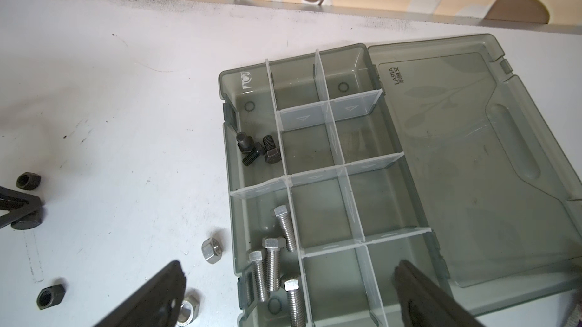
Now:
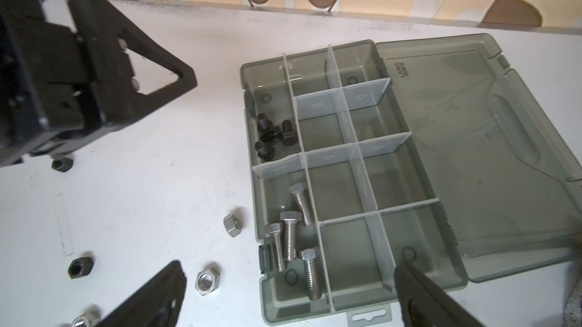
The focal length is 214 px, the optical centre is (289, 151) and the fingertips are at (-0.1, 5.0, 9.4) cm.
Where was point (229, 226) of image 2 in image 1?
[207, 254]
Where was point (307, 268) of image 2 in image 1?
[291, 299]
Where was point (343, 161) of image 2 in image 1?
[331, 178]
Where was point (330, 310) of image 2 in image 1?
out of view
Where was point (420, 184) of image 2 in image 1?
[411, 205]
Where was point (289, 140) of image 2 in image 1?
[273, 159]
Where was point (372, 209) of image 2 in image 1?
[359, 239]
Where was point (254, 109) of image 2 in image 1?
[236, 119]
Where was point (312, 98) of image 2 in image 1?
[297, 111]
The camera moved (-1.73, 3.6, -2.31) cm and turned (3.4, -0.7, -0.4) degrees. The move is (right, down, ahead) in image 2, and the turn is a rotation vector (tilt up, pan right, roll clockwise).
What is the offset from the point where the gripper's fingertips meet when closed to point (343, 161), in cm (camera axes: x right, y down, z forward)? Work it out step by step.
Same point in image 1: (331, 178)
Lens distortion: small
Corrected for the turn = (331, 178) rotated by (-3.4, 0.7, 0.4) degrees = (334, 191)
Parallax in y = 191 - 161 = 30 px
Pixels from centre = 191 - 151 = 40 px
Depth = (focal length · move down - pixels from centre · move ahead) / parallax = (214 · 3.6 - 40 · (-2.31)) / 30 = (770.4 - (-92.4)) / 30 = 862.8 / 30 = 28.8 cm
Right of the camera = (x - centre x) · depth / focal length = (343 - 289) · 28.8 / 214 = 7.3 cm
Down from the camera = (y - centre y) · depth / focal length = (161 - 151) · 28.8 / 214 = 1.3 cm
Offset = (right, down, depth) - fingertips = (7.3, 1.3, 28.8) - (-0.1, 5.0, 9.4) = (7.4, -3.7, 19.4) cm
Would closing now pinch that exact spot? no
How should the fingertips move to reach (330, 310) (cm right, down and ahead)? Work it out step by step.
Same point in image 1: out of view, so can't triangulate
Depth by eye ≈ 19.7 cm
Right of the camera ≈ 3.7 cm
Down from the camera ≈ 13.8 cm
Offset = (right, down, depth) - fingertips = (3.7, 13.8, 19.7) - (-0.1, 5.0, 9.4) = (3.8, 8.8, 10.3) cm
Would closing now pinch that exact spot? no
